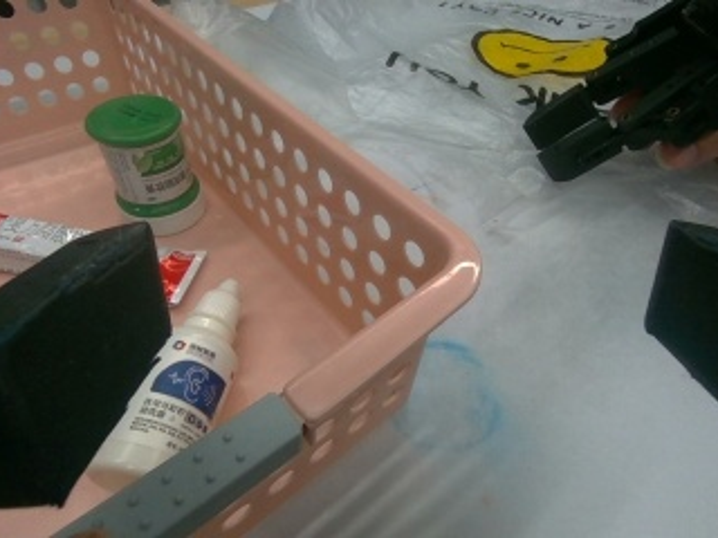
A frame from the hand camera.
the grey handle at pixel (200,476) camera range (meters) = 0.089
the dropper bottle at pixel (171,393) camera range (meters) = 0.156
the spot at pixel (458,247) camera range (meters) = 0.131
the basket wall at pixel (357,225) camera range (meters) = 0.167
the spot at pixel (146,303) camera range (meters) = 0.080
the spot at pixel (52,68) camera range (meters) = 0.282
